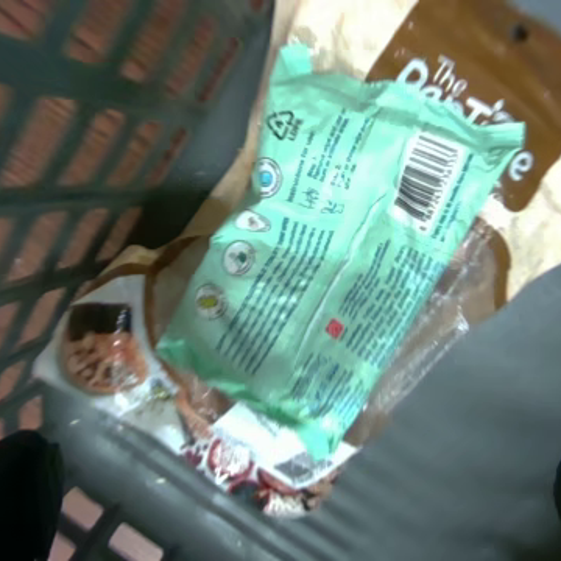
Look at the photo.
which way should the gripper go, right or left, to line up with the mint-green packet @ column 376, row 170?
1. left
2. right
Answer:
2.
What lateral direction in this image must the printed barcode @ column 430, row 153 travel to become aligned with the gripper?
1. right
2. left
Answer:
2.
